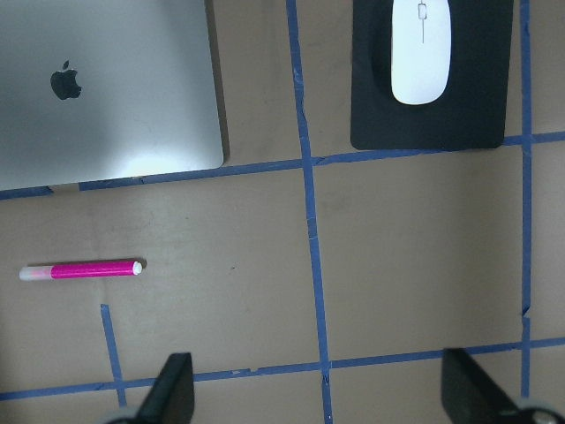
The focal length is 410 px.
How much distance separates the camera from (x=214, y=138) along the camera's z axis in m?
0.428

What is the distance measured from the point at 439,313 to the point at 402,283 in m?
0.058

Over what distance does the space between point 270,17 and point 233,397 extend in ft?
1.414

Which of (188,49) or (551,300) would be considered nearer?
(188,49)

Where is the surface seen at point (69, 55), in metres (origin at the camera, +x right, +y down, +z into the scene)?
(-0.222, -0.156, 0.413)

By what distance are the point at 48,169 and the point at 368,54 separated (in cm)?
35.7

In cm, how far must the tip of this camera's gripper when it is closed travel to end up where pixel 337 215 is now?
30.2

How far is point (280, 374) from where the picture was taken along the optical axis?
48.6cm

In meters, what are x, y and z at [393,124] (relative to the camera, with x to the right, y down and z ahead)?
(0.113, -0.091, 0.436)

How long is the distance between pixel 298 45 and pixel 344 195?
16.5cm

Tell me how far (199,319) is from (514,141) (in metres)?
0.402

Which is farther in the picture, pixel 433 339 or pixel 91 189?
pixel 433 339

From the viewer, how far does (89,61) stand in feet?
1.359

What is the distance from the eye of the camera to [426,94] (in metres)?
0.420

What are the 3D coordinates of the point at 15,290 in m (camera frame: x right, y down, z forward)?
(-0.309, 0.092, 0.461)

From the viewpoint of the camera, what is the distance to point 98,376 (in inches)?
18.99

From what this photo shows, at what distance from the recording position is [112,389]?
486 mm

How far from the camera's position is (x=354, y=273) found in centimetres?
46.5

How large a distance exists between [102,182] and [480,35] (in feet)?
1.408

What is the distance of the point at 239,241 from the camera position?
457 mm

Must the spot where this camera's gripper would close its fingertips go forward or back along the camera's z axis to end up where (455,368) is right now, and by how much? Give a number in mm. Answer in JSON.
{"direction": "back", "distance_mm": 27}

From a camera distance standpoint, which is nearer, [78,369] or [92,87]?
[92,87]

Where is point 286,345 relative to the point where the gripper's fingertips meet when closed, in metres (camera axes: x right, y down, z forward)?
(-0.012, 0.100, 0.320)

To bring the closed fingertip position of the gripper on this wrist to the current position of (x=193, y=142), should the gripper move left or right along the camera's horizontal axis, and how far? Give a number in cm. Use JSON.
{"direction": "left", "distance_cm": 11.0}

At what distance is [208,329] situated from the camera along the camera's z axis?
47.4cm
